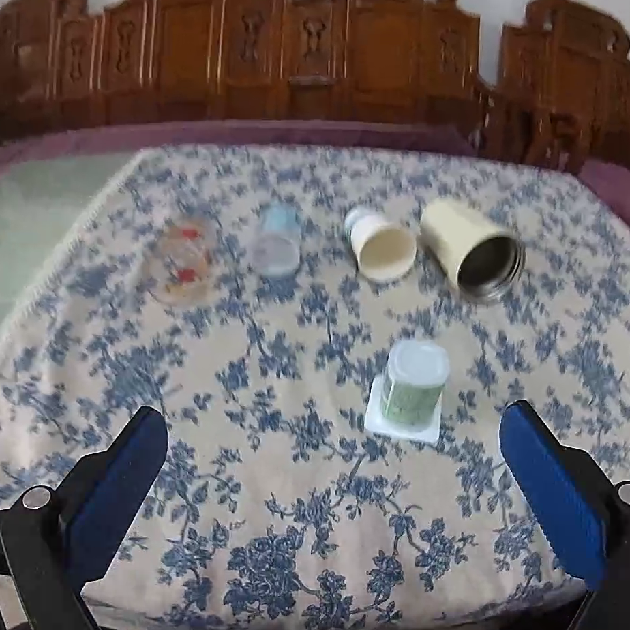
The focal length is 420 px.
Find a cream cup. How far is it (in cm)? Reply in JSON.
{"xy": [382, 243], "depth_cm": 46.7}
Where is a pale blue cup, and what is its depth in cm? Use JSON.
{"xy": [278, 243], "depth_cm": 45.8}
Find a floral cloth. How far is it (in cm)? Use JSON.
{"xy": [268, 509], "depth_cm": 26.6}
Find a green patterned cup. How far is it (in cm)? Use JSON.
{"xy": [414, 383], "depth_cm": 29.5}
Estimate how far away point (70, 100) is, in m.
1.285
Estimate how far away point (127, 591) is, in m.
0.200
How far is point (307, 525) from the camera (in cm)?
25.9
